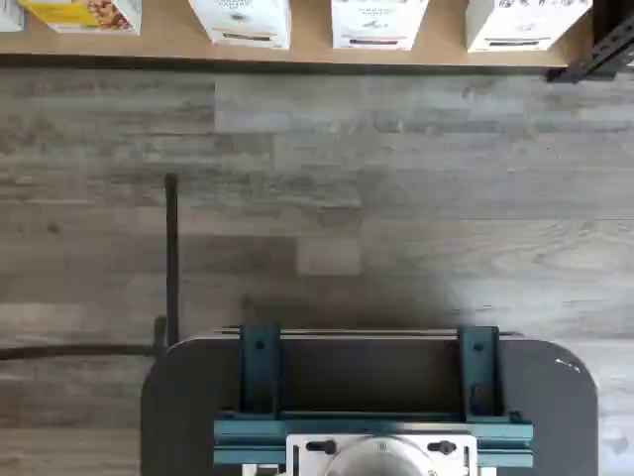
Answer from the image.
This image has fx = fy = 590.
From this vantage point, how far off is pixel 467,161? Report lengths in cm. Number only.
98.4
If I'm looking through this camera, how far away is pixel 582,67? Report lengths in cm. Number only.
89.2
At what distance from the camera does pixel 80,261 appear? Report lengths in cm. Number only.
100.0
